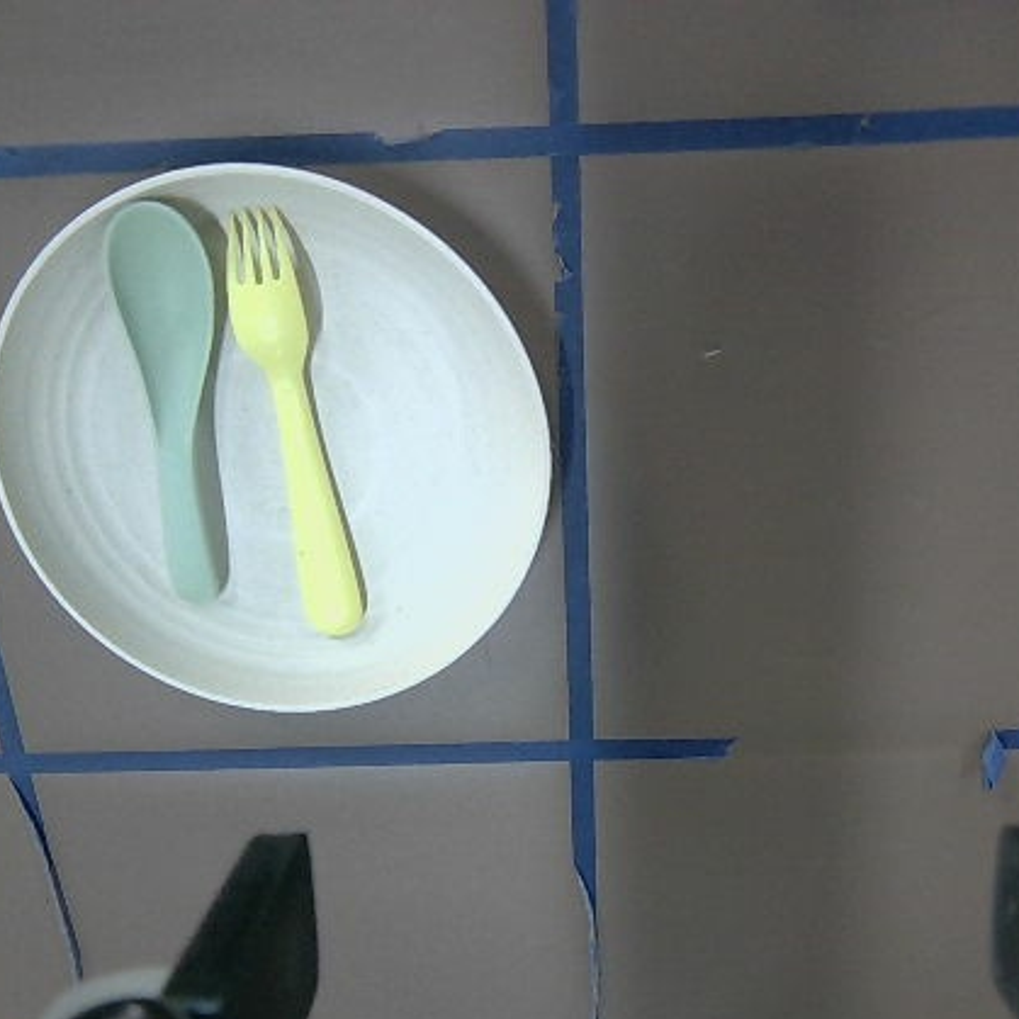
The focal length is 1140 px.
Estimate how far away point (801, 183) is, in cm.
38.7
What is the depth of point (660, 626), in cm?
45.2
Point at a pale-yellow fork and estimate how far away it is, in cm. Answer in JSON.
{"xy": [297, 485], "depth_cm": 41.7}
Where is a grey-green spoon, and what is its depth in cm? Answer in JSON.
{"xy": [178, 402], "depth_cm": 40.3}
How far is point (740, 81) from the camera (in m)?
0.375
